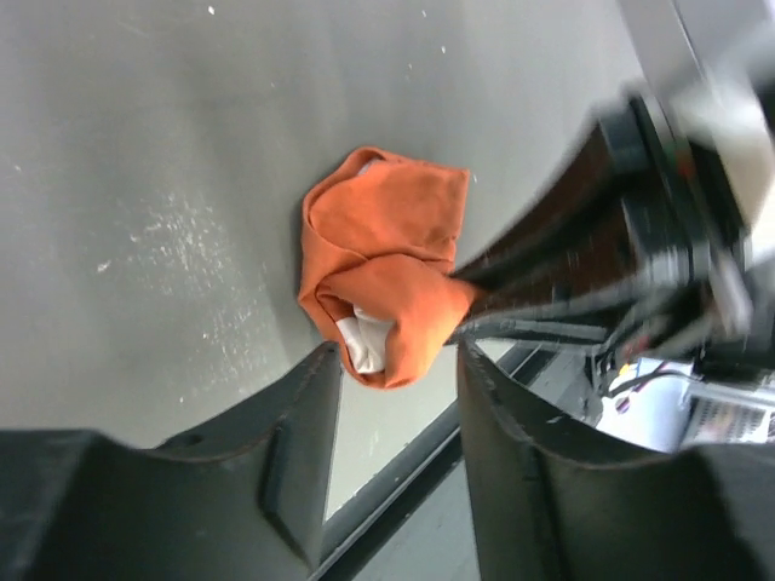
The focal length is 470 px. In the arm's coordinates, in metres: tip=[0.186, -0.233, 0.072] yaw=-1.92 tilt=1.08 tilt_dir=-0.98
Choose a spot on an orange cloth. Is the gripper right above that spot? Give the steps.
Orange cloth: at (380, 229)
Spot straight below the gripper: (284, 331)
Gap right in the image ≈ 0.040 m
Gap up in the image ≈ 0.042 m
Image right, in the arm's axes = (cos(yaw), sin(yaw)) = (cos(-1.92), sin(-1.92)) = (-0.342, -0.940)
Image up, in the arm's axes = (-sin(yaw), cos(yaw)) = (0.940, -0.342)
Move = gap right × image right + gap up × image up = 0.040 × (-0.342, -0.940) + 0.042 × (0.940, -0.342) = (0.026, -0.052) m
Goal = tip + move = (0.186, -0.233) + (0.026, -0.052) = (0.212, -0.285) m
Distance to move = √(0.026² + (-0.052)²) = 0.058 m
Lined up (within 0.02 m)? 0.058 ≥ 0.02, so no
